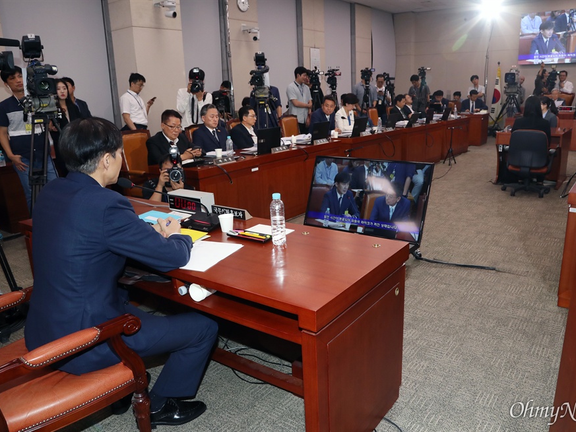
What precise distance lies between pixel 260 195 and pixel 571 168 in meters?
5.01

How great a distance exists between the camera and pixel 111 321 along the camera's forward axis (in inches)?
54.7

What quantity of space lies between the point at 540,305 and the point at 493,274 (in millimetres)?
483

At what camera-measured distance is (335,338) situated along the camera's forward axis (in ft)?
4.49

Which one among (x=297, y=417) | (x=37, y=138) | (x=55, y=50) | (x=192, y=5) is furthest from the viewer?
(x=192, y=5)

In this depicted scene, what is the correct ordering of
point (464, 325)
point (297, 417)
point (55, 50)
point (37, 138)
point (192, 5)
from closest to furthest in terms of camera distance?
point (297, 417) < point (464, 325) < point (37, 138) < point (55, 50) < point (192, 5)

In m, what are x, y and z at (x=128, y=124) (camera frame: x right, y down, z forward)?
(-1.86, -1.08, 5.39)

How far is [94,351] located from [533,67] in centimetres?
1220

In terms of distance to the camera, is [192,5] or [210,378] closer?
[210,378]

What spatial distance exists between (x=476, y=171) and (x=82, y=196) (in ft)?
20.6

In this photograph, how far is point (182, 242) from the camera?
1.65m

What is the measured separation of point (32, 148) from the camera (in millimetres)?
3055

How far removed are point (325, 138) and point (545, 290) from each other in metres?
2.66

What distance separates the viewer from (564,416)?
130 centimetres

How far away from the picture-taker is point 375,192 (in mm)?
2501

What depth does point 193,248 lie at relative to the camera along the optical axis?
1792 millimetres

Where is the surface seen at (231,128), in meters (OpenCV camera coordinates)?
(-0.68, -1.06, 5.53)

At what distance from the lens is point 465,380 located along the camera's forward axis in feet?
6.70

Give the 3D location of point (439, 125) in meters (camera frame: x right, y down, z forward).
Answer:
(2.37, -1.41, 7.13)

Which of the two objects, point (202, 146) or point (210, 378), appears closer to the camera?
point (210, 378)

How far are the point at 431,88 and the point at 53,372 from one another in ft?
42.5

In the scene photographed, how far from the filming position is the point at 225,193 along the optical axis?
3.81 meters
